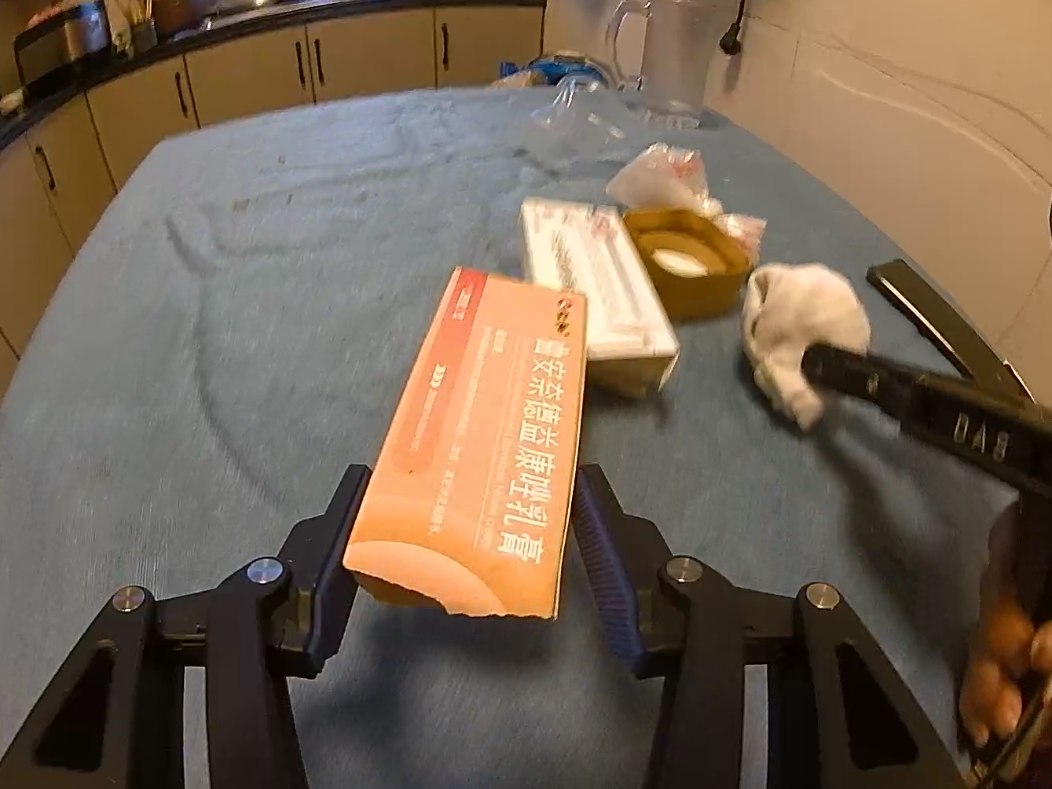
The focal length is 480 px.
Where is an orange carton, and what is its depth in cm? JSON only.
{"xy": [495, 426], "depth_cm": 11.4}
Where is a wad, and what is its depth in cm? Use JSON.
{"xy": [793, 316], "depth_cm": 16.5}
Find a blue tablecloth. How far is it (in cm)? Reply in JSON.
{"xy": [228, 332], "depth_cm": 21.6}
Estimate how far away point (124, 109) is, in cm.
101.5
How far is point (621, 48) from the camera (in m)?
0.885
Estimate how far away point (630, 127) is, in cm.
44.1
